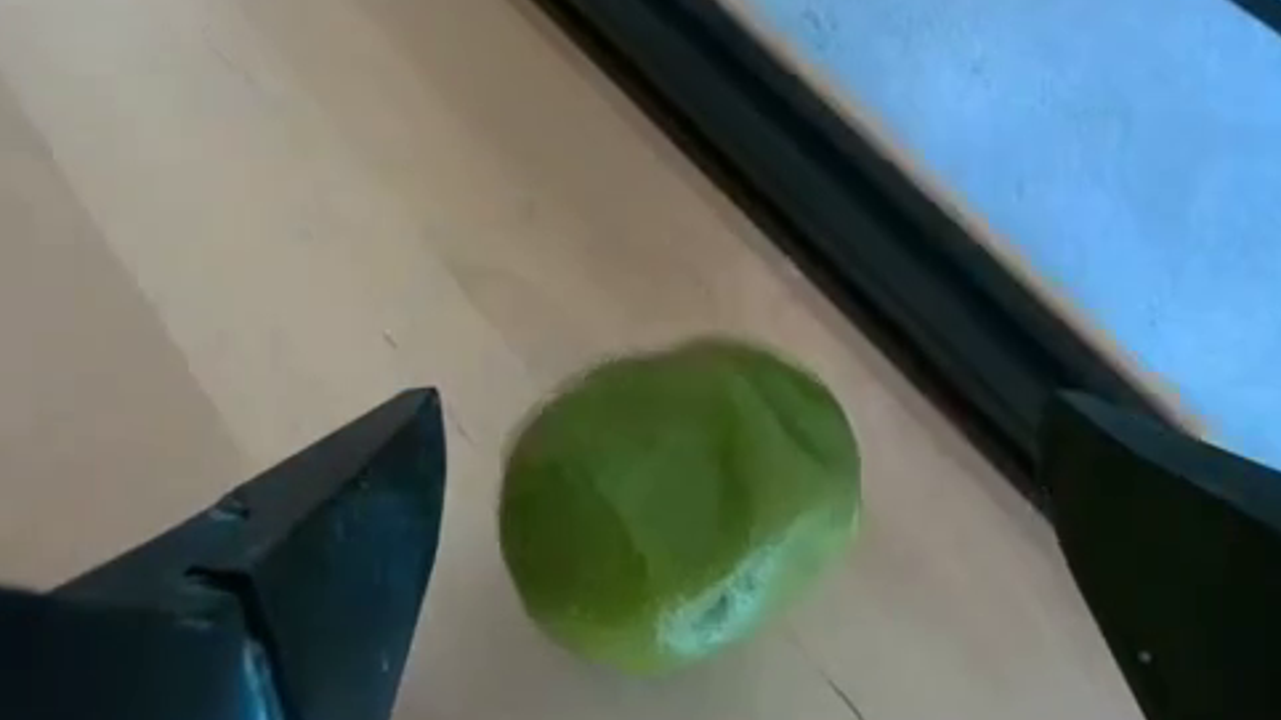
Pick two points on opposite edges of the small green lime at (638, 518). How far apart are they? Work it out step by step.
Actual size ≈ 5.0 cm
Opposite edges: (513, 581), (843, 415)
Size in the image = sqrt((843 - 513)^2 + (581 - 415)^2) = 369 px
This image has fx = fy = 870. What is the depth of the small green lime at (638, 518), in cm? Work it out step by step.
Depth = focal length * actual size / size in the image = 870 * 5.0 / 369 = 11.8 cm
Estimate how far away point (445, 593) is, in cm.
14.0
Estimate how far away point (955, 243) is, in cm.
15.3
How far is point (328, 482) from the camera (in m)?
0.074
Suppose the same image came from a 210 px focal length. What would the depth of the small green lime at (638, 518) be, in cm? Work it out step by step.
Depth = focal length * actual size / size in the image = 210 * 5.0 / 369 = 2.8 cm
